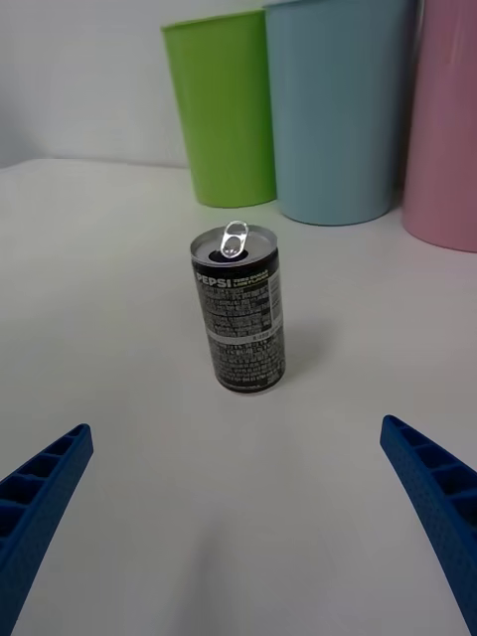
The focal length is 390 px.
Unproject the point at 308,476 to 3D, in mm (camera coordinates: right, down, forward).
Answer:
(41, 86, 215)

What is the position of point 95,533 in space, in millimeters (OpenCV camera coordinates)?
(-73, 112, 204)

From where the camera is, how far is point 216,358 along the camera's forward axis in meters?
0.26

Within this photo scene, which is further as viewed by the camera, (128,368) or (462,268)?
(462,268)

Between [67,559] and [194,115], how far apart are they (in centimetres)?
49.4

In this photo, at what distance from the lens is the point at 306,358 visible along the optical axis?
0.29m

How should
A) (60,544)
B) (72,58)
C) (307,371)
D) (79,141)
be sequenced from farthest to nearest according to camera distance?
(79,141) > (72,58) > (307,371) > (60,544)

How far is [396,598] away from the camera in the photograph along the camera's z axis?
0.17m

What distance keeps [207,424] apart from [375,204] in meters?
0.34

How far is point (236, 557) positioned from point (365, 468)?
0.08 metres

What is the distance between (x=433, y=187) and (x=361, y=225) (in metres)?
0.10

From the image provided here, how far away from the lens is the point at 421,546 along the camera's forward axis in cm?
18.0

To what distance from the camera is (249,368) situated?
25.6cm

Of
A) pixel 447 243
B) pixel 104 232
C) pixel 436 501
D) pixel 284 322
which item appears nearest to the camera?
pixel 436 501

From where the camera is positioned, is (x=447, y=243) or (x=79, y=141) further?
(x=79, y=141)

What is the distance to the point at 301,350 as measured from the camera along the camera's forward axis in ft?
0.98

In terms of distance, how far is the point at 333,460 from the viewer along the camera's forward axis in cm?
22.2

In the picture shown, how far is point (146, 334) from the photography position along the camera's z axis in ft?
1.12

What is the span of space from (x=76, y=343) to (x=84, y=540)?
0.18 metres

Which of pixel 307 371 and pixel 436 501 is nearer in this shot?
pixel 436 501

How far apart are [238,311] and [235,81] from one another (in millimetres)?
362

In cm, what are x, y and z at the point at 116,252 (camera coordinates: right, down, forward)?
(-14.6, -8.4, 48.4)

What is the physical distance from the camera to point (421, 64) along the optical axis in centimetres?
35.2
